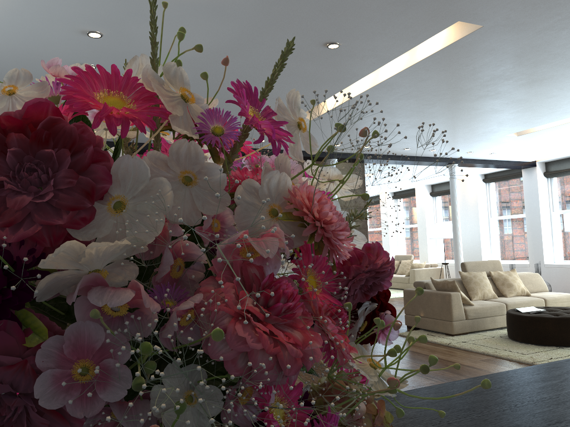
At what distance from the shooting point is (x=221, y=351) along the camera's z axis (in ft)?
0.99

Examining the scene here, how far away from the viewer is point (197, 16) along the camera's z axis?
11.9ft

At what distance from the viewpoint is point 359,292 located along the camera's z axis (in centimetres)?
51

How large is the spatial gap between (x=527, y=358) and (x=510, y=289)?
8.34ft

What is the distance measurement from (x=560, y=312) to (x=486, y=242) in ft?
23.3

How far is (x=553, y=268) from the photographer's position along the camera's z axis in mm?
10894

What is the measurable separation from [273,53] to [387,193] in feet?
41.3

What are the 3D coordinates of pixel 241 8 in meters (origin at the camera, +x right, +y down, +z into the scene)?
(-0.31, -1.47, 3.53)

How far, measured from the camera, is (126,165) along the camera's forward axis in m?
0.33

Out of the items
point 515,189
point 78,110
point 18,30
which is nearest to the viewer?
point 78,110

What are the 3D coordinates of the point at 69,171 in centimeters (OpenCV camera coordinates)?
(-14, -3, 32)

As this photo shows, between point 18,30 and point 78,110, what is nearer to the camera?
point 78,110

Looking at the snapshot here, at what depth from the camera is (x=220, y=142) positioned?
0.37m

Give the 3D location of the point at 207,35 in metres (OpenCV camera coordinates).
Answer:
(-0.62, -1.42, 3.94)

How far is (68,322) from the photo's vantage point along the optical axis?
337 mm

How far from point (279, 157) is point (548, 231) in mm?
12357

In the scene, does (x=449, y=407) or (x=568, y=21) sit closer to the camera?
(x=449, y=407)

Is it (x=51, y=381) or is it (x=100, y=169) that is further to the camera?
(x=100, y=169)

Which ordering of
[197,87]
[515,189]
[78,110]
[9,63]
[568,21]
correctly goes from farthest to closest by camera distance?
1. [515,189]
2. [197,87]
3. [9,63]
4. [568,21]
5. [78,110]

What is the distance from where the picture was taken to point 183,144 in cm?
37

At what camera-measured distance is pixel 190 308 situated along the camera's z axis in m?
0.32

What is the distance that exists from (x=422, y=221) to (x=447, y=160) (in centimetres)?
488

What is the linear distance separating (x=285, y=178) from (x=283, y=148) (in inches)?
323
